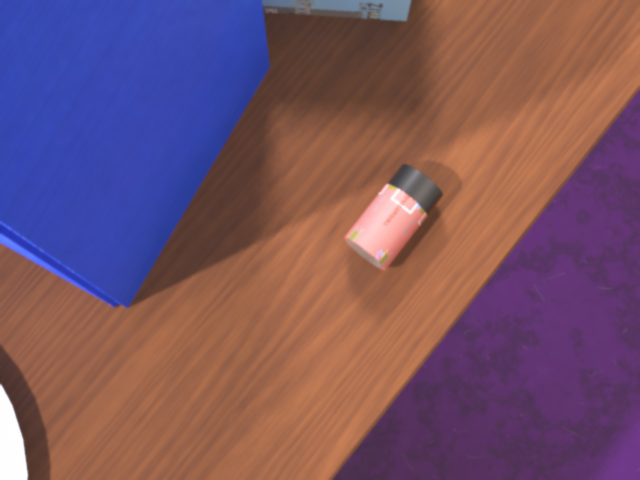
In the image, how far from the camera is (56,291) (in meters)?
0.787

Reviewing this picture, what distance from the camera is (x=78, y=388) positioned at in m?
0.777

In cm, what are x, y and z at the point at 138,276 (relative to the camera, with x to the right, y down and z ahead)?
(-11.3, 2.3, 76.5)

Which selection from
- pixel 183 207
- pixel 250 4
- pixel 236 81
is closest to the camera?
pixel 250 4

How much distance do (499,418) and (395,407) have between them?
0.146 metres

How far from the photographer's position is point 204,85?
0.665 m

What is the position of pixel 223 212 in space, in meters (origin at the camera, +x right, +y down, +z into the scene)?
(-0.063, -0.018, 0.795)

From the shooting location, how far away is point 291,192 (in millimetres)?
798

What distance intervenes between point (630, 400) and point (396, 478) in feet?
1.135

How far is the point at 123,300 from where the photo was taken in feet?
2.494

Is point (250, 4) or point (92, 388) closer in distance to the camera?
point (250, 4)

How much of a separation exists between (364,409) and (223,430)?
9.0 centimetres

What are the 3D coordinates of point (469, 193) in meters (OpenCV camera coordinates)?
(0.098, -0.030, 0.798)

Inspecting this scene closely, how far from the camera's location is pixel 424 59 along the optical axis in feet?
2.665

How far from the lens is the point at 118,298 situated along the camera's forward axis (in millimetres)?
743

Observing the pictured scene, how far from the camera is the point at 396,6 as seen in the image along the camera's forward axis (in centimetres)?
78.9

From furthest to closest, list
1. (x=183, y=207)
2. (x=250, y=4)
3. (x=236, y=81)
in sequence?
(x=183, y=207)
(x=236, y=81)
(x=250, y=4)

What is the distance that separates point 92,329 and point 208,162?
130mm

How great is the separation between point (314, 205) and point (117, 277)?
0.491 feet

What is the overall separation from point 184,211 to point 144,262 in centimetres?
5.2

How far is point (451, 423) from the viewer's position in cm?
170.7

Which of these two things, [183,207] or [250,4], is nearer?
[250,4]
